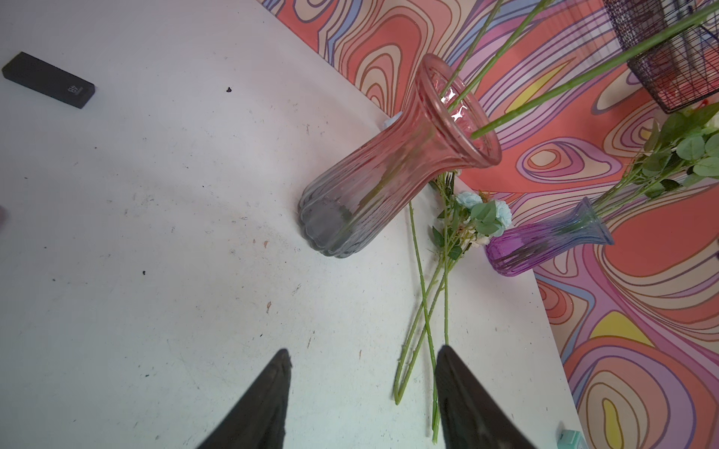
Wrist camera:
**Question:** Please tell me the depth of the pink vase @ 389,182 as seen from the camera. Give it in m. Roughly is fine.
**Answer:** 0.23 m, roughly.

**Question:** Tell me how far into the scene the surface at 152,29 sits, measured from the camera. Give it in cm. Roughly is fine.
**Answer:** 30 cm.

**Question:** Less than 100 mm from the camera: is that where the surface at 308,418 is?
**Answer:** Nope

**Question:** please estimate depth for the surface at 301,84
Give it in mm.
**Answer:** Somewhere near 436 mm.

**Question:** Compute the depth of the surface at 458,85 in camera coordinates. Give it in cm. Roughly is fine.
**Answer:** It's 23 cm away.

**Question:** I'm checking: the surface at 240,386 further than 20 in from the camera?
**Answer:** Nope

